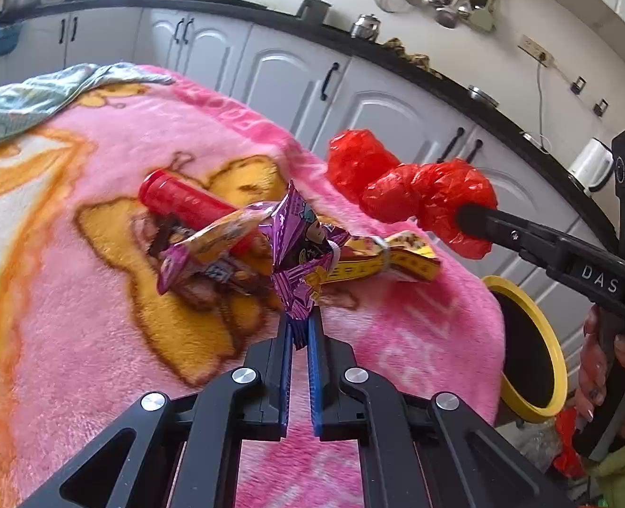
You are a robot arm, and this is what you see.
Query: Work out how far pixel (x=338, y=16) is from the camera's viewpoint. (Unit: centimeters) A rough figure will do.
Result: about 107 cm
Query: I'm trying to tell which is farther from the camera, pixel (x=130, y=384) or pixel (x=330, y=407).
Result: pixel (x=130, y=384)
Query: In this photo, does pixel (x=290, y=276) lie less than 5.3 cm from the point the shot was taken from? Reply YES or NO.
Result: NO
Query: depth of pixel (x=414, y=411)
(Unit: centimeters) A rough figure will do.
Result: about 7 cm
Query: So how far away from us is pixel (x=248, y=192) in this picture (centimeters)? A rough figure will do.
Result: about 24 cm
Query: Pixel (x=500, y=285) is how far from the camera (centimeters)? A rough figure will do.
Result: about 45 cm
